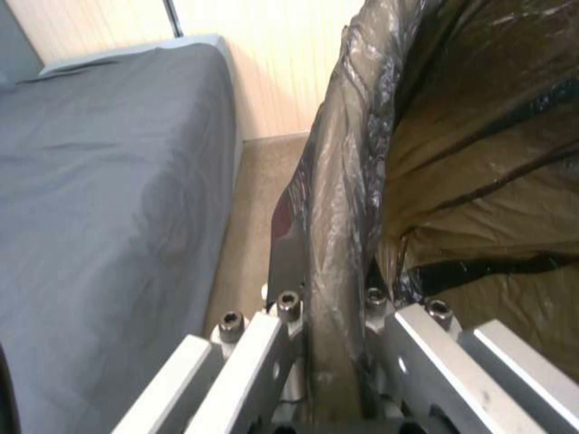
Input: Measure the point at (292,35) to the point at (196,287), straight line. In cm, please.
Output: 54.8
Input: Relative to the camera, is the point at (292,35) nearer than the point at (196,287)?
Output: No
Input: Which lies at a shorter distance from the camera: the point at (332,307) or the point at (29,279)?
Output: point at (332,307)
Input: What is the direct line distance between the point at (260,381) and the point at (29,279), in cm?
Output: 40.4
Input: Which is at less depth: the point at (290,57) or the point at (432,355)?
Output: point at (432,355)
